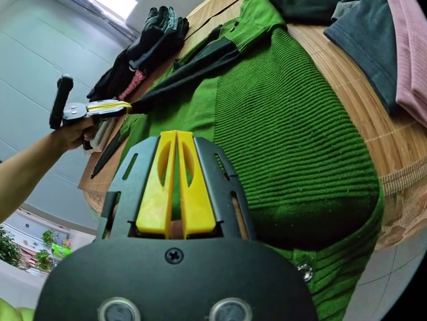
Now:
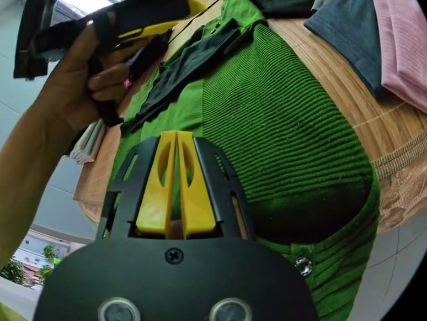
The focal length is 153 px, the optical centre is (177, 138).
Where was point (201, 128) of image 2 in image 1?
[212, 128]
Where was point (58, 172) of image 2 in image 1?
[63, 160]
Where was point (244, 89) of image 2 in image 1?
[259, 92]
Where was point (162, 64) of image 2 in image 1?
[177, 61]
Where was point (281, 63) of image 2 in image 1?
[298, 69]
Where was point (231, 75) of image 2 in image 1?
[247, 77]
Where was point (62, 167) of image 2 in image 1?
[68, 157]
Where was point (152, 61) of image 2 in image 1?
[167, 57]
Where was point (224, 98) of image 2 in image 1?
[238, 100]
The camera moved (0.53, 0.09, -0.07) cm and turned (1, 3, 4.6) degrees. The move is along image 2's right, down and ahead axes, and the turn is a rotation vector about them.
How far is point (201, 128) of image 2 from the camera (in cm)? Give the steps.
In image 1: (212, 128)
Lens distortion: small
Corrected for the turn = (212, 128) rotated by (-1, -3, -4.6) degrees = (203, 128)
Disparity in x = 203 - 201 = 2 px, too small to triangulate
Depth ~ 27.1 cm
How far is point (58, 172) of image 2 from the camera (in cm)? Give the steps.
In image 1: (63, 160)
Lens distortion: too large to triangulate
Depth ~ 155.5 cm
